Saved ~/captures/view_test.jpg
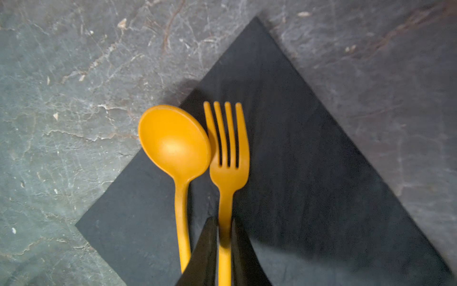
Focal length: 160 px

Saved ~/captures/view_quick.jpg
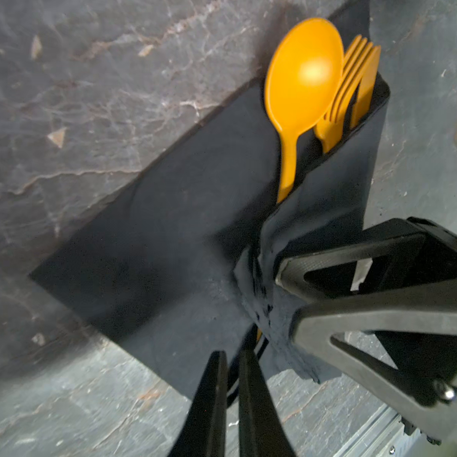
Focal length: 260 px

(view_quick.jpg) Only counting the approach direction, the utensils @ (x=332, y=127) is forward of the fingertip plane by 8.3cm.
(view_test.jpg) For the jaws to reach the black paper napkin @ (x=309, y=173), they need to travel 4.5cm to the right, 3.5cm up and 0.4cm forward.
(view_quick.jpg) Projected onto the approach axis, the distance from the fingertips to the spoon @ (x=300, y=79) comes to 7.0cm.
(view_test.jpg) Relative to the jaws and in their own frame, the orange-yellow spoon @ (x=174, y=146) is 2.6cm to the left, 4.4cm up and 1.5cm forward.
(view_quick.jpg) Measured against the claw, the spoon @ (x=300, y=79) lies right.
